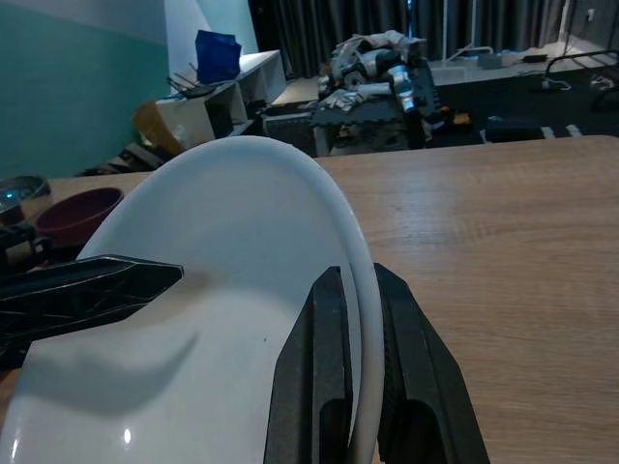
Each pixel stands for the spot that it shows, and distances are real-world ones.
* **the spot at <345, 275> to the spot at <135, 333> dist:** 9.7 centimeters
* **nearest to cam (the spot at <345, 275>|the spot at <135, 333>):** the spot at <345, 275>
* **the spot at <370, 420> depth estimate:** 7.2 centimeters
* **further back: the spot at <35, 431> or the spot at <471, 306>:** the spot at <471, 306>
